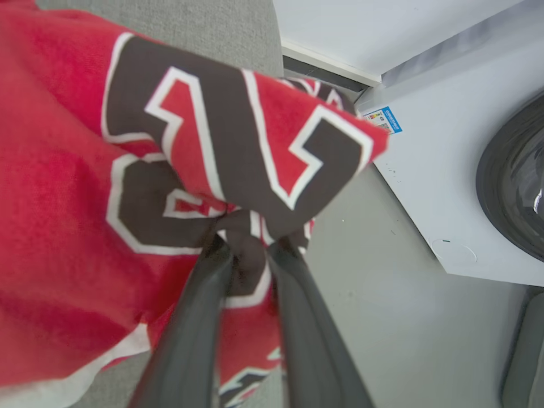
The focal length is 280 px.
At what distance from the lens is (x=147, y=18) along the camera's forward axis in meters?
0.144

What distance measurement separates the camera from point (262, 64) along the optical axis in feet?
0.644

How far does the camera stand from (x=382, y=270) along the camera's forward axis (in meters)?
0.665

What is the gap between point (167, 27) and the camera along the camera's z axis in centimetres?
15.1

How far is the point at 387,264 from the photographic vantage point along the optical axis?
2.218 feet

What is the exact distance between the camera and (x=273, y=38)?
0.210 m

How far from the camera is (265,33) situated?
20.3cm

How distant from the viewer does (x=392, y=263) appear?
0.683 m

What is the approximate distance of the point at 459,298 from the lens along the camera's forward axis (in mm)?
798
